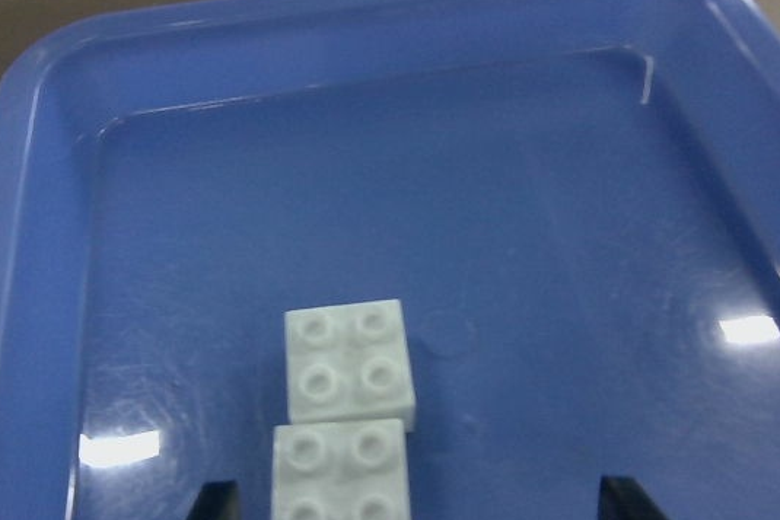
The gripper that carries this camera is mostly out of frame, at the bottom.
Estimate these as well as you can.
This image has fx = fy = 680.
What move in the gripper's own frame would carry the fingertips to the blue tray @ (562, 153)? Report lengths in m. No need to be exact. Just the number. Use signs: + is right and down and forward. Answer: (+0.06, -0.09, +0.09)
Say how far the tool tip is from the block @ (341, 514). Report lengths in m. No need to be exact. Just the number. Answer: 0.02
